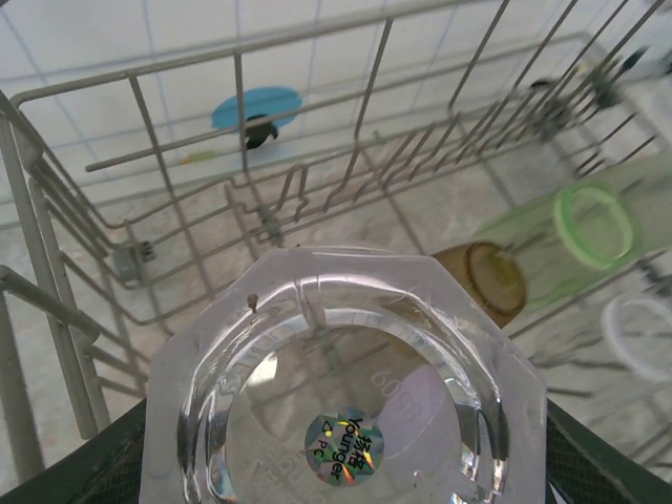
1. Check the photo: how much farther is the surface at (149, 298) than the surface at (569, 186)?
Close to 6 centimeters.
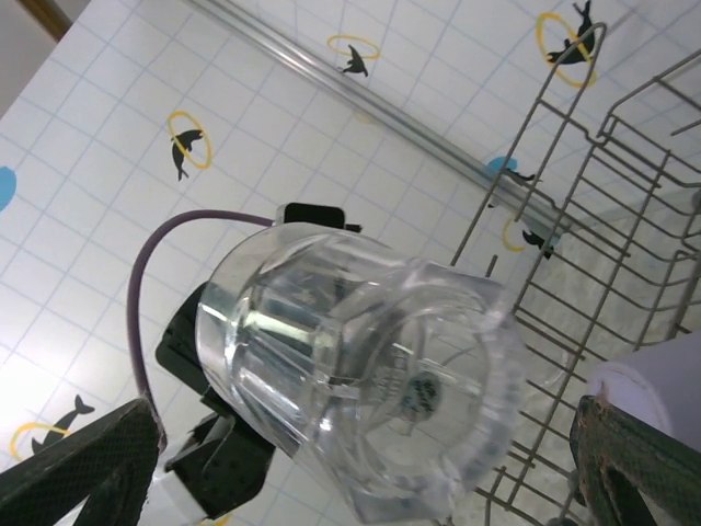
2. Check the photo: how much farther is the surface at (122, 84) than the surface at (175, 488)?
Close to 44 centimeters.
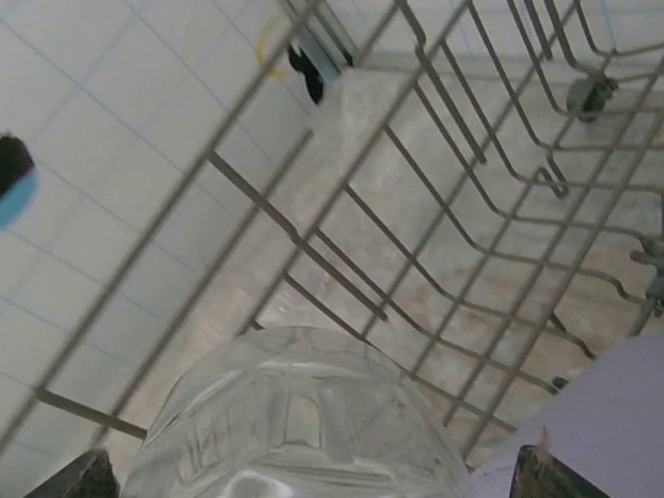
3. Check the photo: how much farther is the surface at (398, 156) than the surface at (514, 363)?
Close to 18 centimeters.
